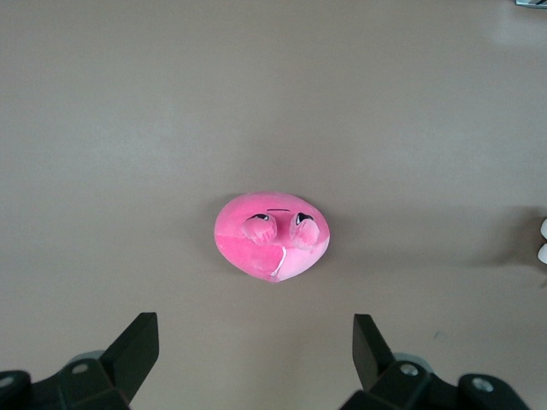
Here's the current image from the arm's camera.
From where the camera sits, does the pink toy at (272, 237) lie nearer than pixel (216, 38)? True or false? Answer: True.
depth of pixel (424, 326)
Report lengths in m. Leave out the unit. Answer: 0.663
I want to know how far pixel (2, 150) is from the camera. Report lengths in m. Leave out the unit. Answer: 0.588
